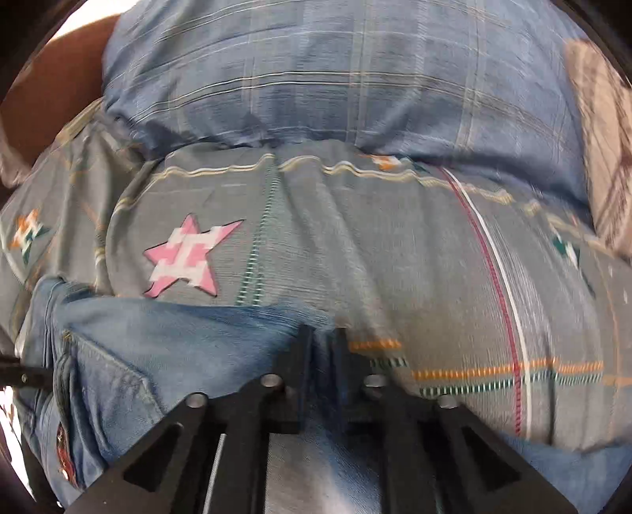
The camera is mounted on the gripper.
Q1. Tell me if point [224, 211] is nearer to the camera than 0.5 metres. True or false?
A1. True.

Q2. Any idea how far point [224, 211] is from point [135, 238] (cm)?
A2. ~11.7 centimetres.

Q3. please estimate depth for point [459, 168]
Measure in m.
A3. ~0.280 metres.

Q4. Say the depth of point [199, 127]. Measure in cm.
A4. ~32.2 centimetres.

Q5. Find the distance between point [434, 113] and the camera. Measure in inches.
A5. ~9.9 inches.

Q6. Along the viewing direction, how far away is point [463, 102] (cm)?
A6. ~22.6 centimetres.

